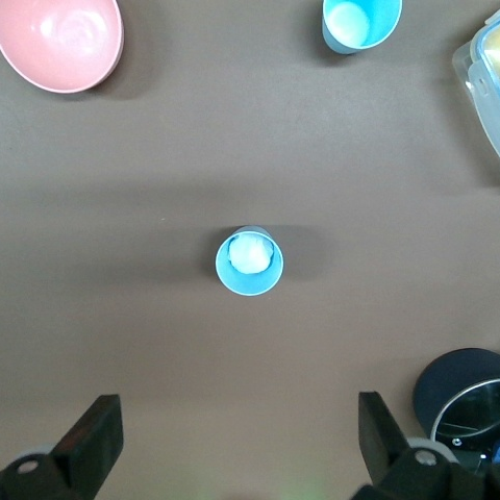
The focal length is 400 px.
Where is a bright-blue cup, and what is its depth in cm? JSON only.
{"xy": [356, 25], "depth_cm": 45.7}
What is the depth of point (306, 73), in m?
0.474
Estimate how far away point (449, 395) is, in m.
0.521
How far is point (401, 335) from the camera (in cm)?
56.8
